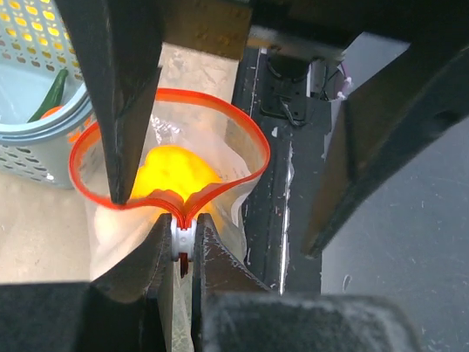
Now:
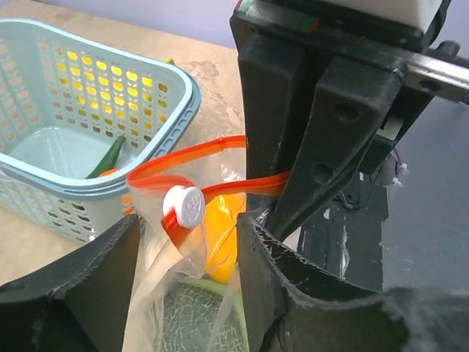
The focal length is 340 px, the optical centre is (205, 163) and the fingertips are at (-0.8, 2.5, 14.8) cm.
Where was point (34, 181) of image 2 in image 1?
out of view
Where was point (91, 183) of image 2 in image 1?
[34, 126]
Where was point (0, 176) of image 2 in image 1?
out of view
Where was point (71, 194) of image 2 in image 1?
[12, 140]
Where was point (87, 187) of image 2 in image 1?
[29, 131]
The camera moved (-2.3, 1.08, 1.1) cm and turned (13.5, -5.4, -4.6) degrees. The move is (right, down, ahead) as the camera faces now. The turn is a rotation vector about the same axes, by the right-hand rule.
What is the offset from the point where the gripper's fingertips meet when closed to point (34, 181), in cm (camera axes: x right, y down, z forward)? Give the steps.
In image 1: out of view, so can't triangulate
Depth by eye ≈ 27.4 cm
Right of the camera = (x − centre x) × depth / focal length = (34 − 205) × 27.4 / 340 = -13.8 cm
Down from the camera = (y − centre y) × depth / focal length = (181 − 163) × 27.4 / 340 = 1.5 cm
Offset = (right, down, depth) − fingertips = (-13.8, 1.5, 27.4) − (-0.8, 2.5, 14.8) = (-13.0, -1.0, 12.6) cm
Would the fingertips close on that exact spot? no
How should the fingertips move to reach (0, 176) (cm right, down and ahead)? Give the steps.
In image 1: out of view, so can't triangulate
Depth by eye ≈ 29.7 cm
Right of the camera ≈ -18.1 cm
Down from the camera ≈ 1.2 cm
Offset = (right, down, depth) − fingertips = (-18.1, 1.2, 29.7) − (-0.8, 2.5, 14.8) = (-17.3, -1.3, 14.9) cm
Would the fingertips close on that exact spot? no
